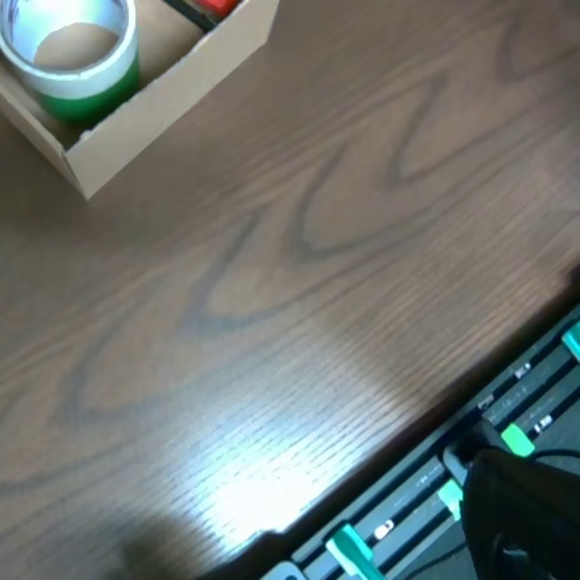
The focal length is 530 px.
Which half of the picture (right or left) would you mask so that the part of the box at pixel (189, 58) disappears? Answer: Left.
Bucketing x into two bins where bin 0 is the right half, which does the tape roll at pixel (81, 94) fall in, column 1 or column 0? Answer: Column 1.
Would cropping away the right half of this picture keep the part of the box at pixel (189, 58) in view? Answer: Yes.
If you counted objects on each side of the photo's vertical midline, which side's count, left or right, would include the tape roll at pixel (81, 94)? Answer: Left.
